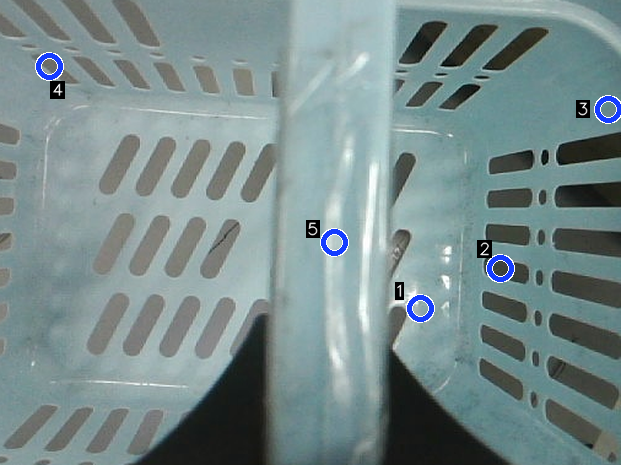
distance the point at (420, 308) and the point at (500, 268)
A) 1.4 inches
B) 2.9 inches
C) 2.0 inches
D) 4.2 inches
C
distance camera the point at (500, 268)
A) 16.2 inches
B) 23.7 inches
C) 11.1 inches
C
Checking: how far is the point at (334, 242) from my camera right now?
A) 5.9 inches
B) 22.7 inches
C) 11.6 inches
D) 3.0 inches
D
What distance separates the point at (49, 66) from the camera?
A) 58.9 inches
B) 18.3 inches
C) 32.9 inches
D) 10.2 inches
D
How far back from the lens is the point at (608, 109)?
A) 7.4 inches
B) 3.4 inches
A
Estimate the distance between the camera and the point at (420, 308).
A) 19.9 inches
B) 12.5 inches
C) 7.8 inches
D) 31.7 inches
B
